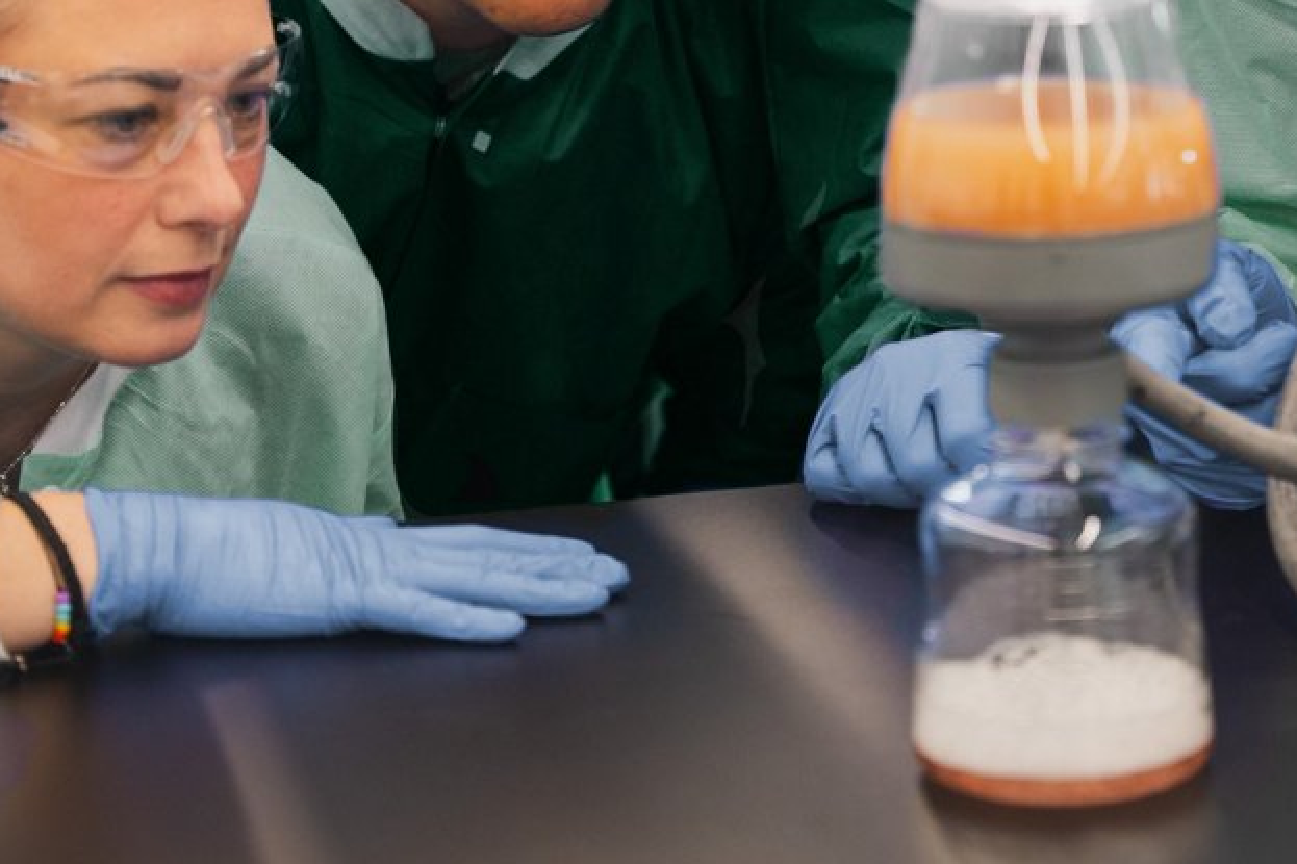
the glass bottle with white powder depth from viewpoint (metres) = 1.3
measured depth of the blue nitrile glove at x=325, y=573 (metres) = 1.4
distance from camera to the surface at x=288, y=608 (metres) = 1.4
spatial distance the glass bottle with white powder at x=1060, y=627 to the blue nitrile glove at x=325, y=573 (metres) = 0.3
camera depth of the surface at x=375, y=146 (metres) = 2.1
